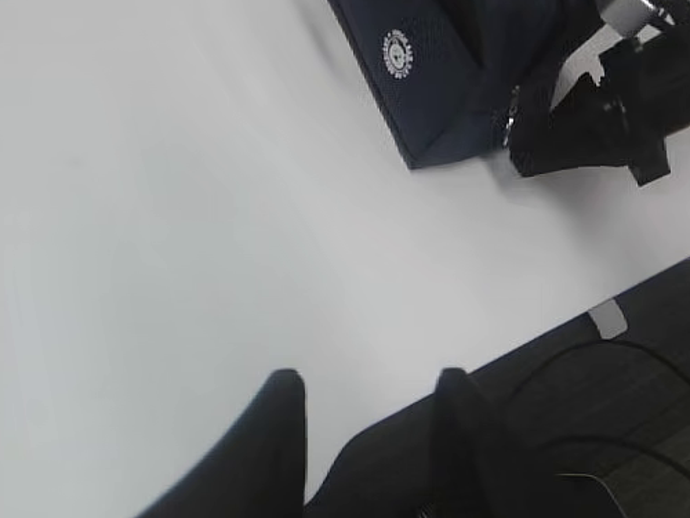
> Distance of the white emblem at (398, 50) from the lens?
49.4 cm
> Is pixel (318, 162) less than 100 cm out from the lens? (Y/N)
Y
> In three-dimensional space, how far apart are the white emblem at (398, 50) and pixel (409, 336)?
21.0 cm
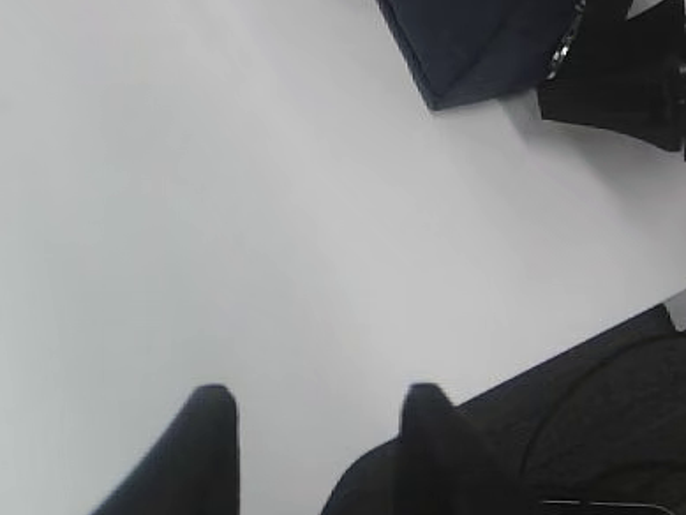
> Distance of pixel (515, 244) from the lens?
51.8 cm
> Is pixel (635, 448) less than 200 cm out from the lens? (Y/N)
Y
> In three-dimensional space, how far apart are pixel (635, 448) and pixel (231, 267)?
89.9 cm
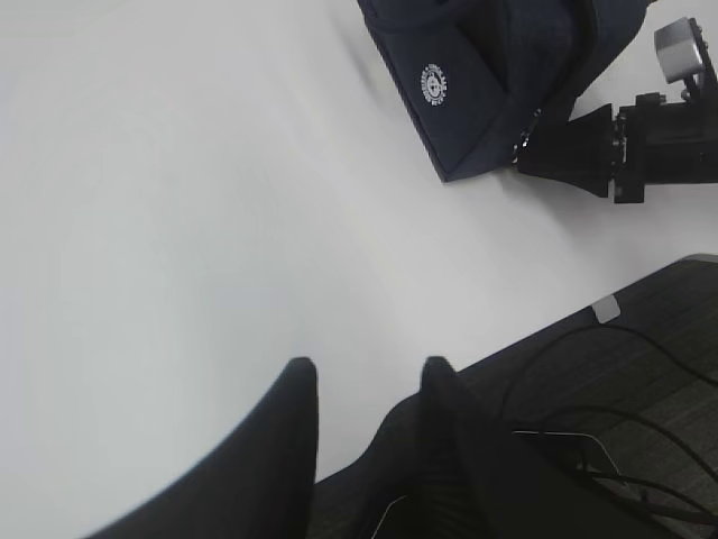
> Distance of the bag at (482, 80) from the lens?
42.7 cm
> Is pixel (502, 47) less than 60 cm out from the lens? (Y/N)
Y
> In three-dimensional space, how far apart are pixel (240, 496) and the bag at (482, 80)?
40.8 cm
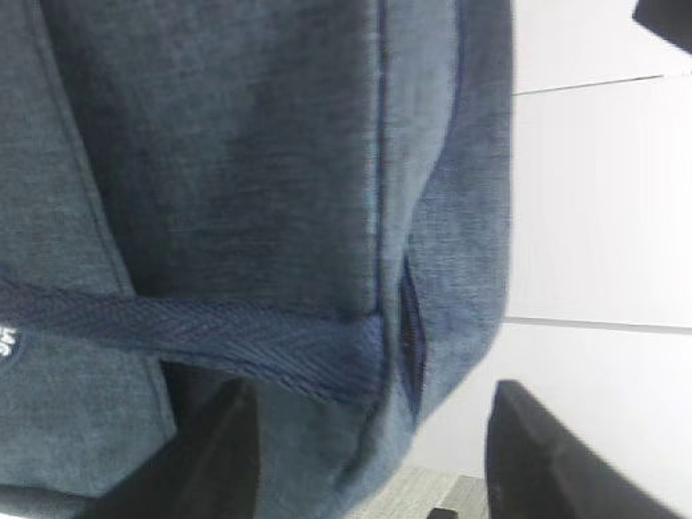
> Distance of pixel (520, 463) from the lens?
9.9 cm
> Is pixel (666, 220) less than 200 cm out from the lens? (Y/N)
Y
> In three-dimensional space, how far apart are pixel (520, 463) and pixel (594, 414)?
113.0 cm
